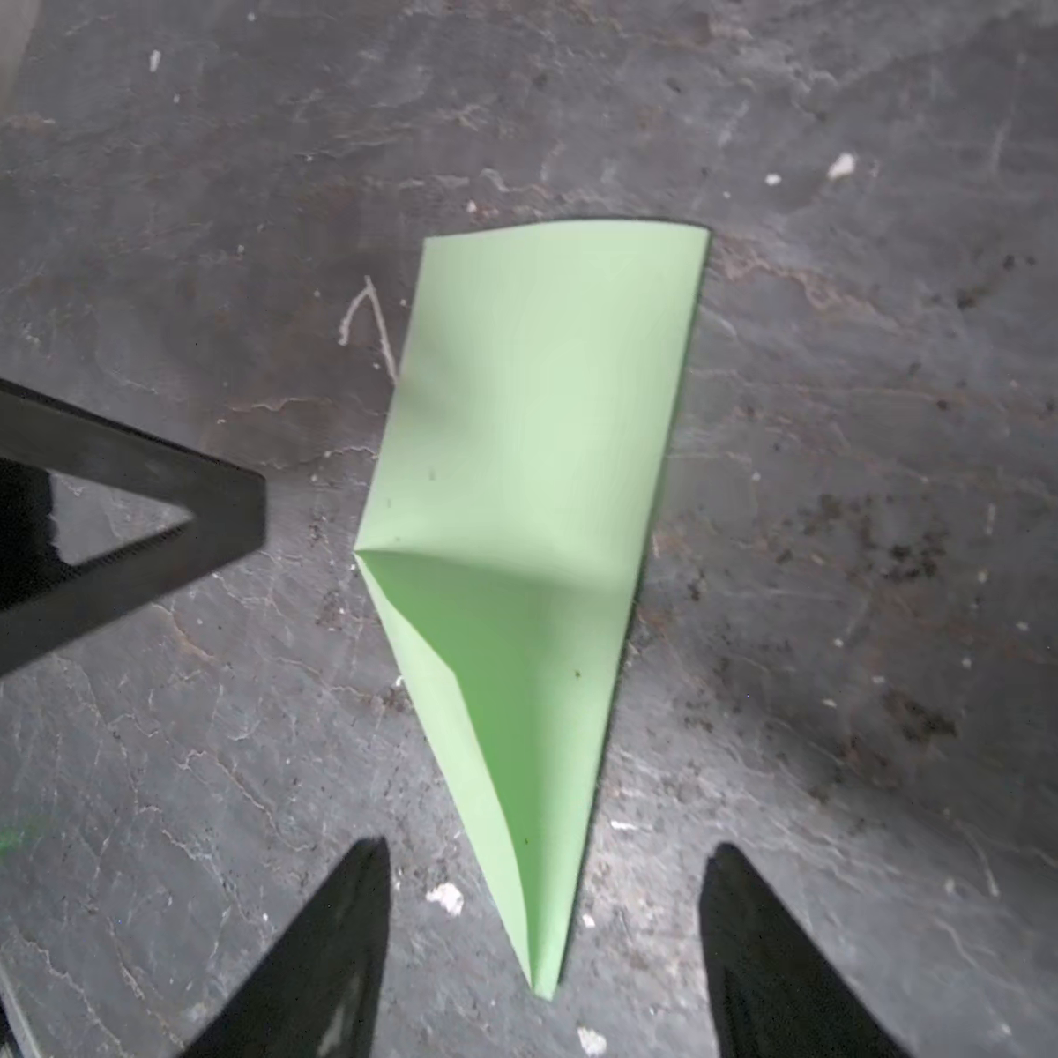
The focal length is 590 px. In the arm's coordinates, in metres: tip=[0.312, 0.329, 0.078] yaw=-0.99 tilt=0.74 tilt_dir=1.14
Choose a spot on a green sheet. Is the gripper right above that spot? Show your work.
Green sheet: at (508, 509)
Going straight down, the gripper lands at: (652, 772)
Gap right in the picture ≈ -0.042 m
Gap up in the picture ≈ 0.068 m
Picture right, in the arm's axes = (cos(yaw), sin(yaw)) = (cos(-0.99), sin(-0.99)) = (0.549, -0.836)
Picture up, in the arm's axes = (-sin(yaw), cos(yaw)) = (0.836, 0.549)
Move = gap right × picture right + gap up × picture up = -0.042 × (0.549, -0.836) + 0.068 × (0.836, 0.549) = (0.034, 0.072) m
Goal = tip + move = (0.312, 0.329) + (0.034, 0.072) = (0.346, 0.401) m
Distance to move = √(0.034² + 0.072²) = 0.080 m
Lined up (within 0.02 m)? 0.080 ≥ 0.02, so no
